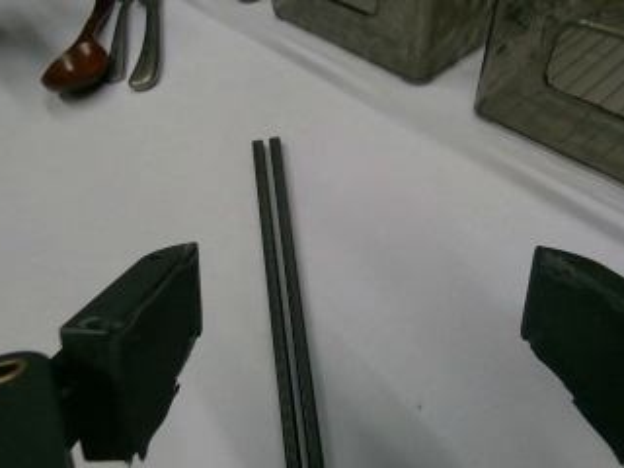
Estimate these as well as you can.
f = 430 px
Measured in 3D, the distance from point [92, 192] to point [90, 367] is 18.8 cm.
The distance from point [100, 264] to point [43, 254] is 3.3 cm.
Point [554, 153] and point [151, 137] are 21.9 cm apart.
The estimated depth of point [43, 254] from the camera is 20.5 cm.
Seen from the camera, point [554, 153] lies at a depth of 20.2 cm.
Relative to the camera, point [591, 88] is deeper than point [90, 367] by 16.7 cm.
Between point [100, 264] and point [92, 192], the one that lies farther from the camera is point [92, 192].
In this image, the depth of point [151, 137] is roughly 25.1 cm.
